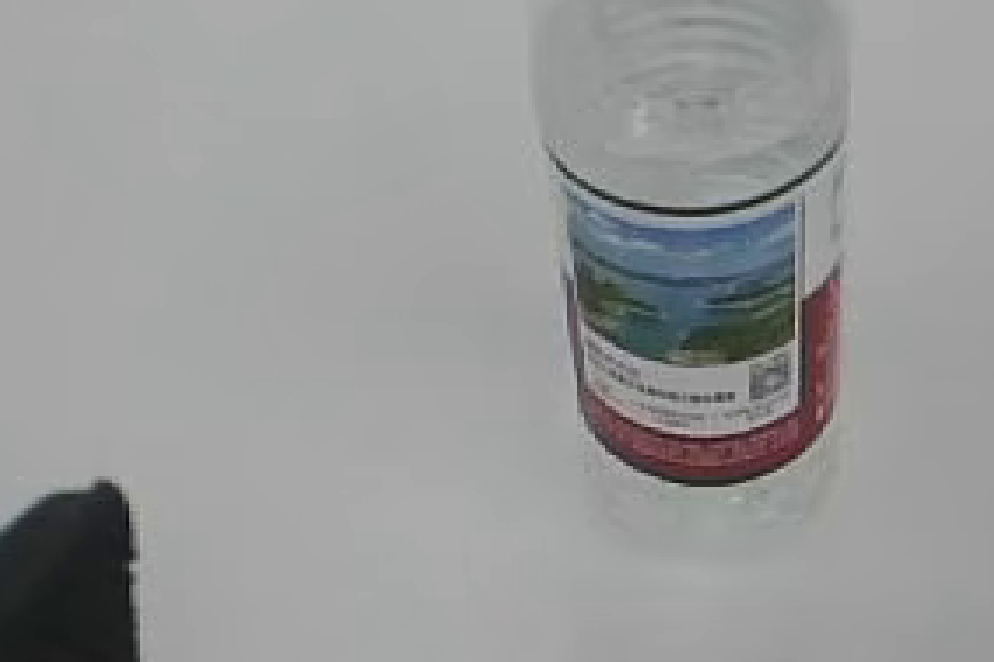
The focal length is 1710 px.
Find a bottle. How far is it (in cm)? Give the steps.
Position in the image: (691, 50)
Edges: (533, 87), (845, 87)
Span in pixels = 845 - 533 = 312 px
True span ~ 6.0 cm
Distance from the camera = focal length * true span / span in pixels = 1710 * 6.0 / 312 = 32.9 cm
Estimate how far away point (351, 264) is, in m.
0.493
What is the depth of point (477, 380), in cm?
46.1
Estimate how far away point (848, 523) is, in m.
0.421
